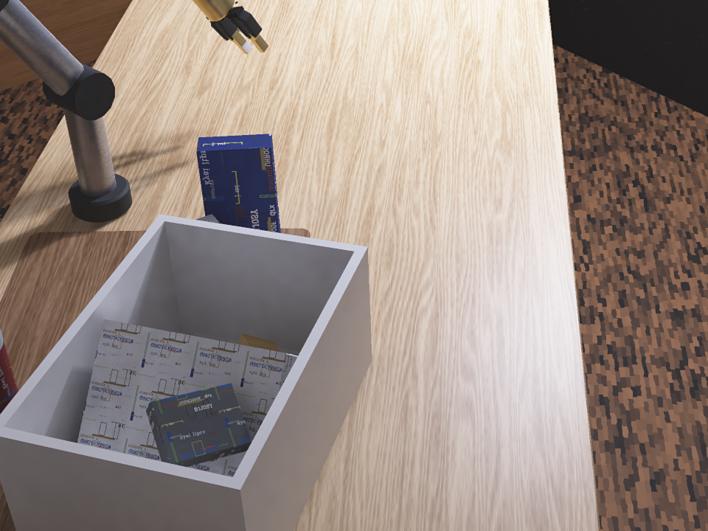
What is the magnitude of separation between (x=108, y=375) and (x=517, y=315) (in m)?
0.533

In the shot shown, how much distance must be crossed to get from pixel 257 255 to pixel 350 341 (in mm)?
155

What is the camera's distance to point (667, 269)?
2.984 metres

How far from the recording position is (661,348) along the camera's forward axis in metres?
2.739

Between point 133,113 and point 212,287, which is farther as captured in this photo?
point 133,113

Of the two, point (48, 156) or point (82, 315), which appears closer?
point (82, 315)

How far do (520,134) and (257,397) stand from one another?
824 mm

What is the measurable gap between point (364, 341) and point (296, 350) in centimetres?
10.6

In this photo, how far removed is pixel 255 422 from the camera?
1168mm

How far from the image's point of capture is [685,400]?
259.4cm

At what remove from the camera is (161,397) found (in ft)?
3.929

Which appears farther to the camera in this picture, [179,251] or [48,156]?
[48,156]

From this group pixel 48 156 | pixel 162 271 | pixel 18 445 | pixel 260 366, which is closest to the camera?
pixel 18 445

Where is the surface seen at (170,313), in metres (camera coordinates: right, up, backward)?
(-0.226, -0.059, -1.424)

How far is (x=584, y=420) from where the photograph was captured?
1.314m

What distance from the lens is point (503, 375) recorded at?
1381mm

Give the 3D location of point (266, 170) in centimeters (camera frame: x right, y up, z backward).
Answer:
(-11.3, 12.2, -149.1)

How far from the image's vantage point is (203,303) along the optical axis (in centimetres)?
142.6

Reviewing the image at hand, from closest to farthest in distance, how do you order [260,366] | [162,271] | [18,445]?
[18,445], [260,366], [162,271]

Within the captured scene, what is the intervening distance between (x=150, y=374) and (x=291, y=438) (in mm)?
173

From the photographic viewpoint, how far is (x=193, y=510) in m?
1.060

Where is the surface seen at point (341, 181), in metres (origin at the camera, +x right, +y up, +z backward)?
(-0.019, 0.126, -1.738)

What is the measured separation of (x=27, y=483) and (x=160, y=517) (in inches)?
5.55
